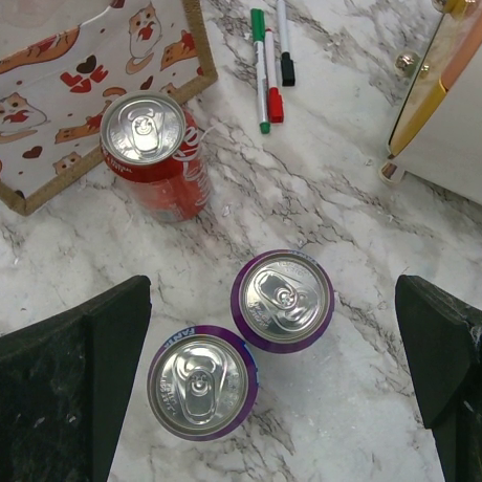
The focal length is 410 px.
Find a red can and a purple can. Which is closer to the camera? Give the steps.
Red can: at (149, 133), depth ≈ 26.5 cm
Purple can: at (202, 374), depth ≈ 22.9 cm
Depths: 22.9 < 26.5
Closer: purple can
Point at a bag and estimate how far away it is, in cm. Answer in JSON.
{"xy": [30, 109], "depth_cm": 27.3}
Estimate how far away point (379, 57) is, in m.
0.43
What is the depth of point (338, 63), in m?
0.43
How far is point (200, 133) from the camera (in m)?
0.39
